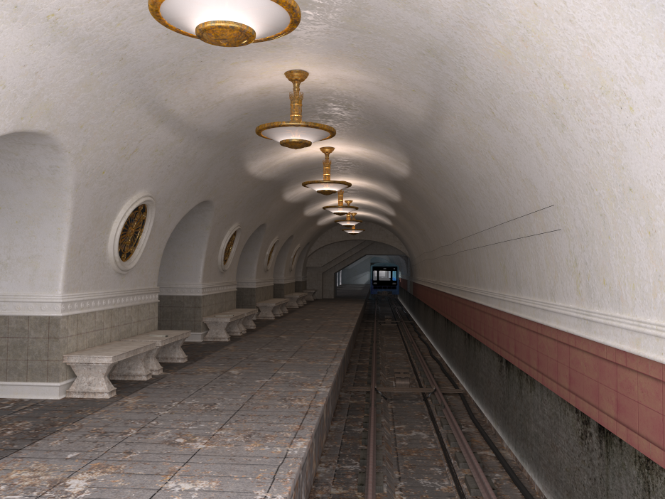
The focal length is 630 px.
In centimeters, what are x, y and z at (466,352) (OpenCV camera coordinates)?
(291, 225, 1371)

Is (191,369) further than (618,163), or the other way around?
(191,369)

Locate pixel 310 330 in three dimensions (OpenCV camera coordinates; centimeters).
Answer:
(-55, 206, 1598)

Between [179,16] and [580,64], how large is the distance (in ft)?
8.54

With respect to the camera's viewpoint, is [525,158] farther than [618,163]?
Yes

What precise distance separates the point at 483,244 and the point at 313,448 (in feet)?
17.3

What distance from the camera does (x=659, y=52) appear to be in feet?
10.5

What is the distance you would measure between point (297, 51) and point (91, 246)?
3.63 metres

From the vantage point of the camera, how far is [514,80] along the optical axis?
16.8ft

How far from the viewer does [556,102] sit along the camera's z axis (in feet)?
15.4

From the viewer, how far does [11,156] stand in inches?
267

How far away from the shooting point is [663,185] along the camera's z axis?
3737 mm

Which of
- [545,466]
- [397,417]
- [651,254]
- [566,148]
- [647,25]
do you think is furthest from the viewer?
[397,417]

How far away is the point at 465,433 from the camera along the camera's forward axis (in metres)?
10.0

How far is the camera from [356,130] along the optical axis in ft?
35.5

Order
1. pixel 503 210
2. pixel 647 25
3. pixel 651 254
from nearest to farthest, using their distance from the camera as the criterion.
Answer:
pixel 647 25
pixel 651 254
pixel 503 210

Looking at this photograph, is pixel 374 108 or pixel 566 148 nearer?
pixel 566 148

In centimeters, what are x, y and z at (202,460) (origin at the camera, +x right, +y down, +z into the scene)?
(-105, 171, 513)

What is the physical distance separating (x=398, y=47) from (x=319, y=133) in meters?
1.77

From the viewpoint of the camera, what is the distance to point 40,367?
7.48 meters

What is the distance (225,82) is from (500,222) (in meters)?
4.03

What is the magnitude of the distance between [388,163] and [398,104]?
476 centimetres

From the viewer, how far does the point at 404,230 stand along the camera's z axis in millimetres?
24981
